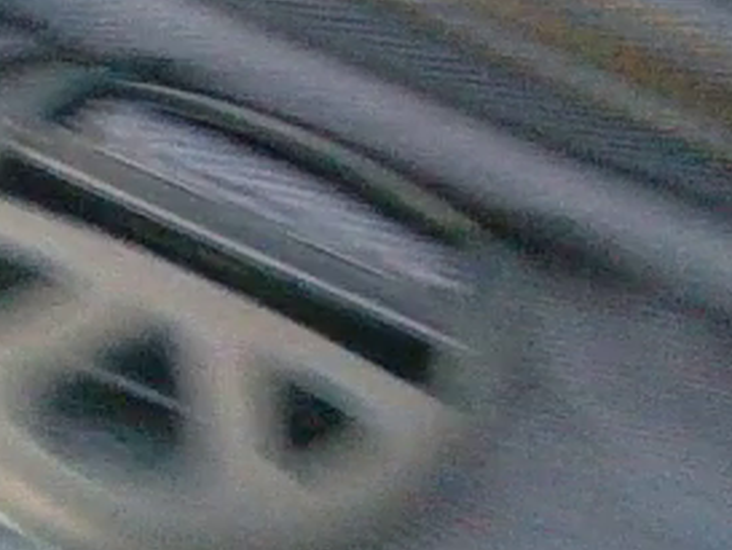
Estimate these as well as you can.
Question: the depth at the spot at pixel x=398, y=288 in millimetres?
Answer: 58 mm

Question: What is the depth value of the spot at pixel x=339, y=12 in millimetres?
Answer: 61 mm

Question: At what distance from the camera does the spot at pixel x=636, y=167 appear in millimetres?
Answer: 63 mm

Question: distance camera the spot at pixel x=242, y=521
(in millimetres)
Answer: 52 mm

